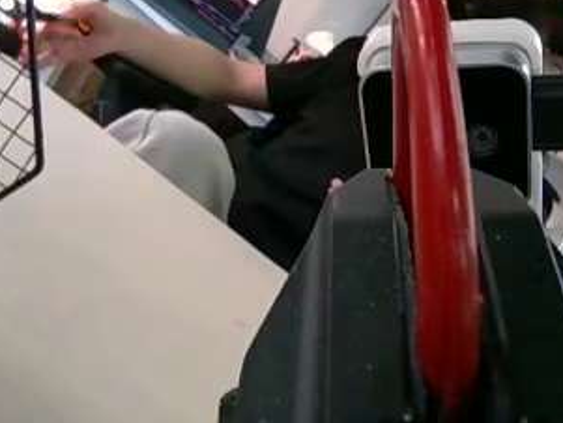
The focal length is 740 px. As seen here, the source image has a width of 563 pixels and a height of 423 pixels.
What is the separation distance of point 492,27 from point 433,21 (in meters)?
0.12

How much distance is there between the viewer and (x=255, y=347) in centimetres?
7.1

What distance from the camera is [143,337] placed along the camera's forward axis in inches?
16.33

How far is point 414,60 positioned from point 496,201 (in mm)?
17

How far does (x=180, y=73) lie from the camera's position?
3.431ft

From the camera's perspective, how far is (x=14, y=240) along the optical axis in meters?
0.41

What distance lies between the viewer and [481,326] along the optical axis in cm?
6.4

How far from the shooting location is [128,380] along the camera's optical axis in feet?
1.24

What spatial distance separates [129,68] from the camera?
1.04 m

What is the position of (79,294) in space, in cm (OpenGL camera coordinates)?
(-10.6, -4.4, -41.0)

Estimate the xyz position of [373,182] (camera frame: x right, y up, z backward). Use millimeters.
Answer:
(10, 3, -83)

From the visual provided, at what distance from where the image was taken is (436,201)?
0.202ft

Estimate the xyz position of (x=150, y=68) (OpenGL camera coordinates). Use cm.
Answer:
(-17.9, 19.9, -103.1)

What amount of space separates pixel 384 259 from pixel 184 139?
2.542 ft

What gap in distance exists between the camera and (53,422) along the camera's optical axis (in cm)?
32.4
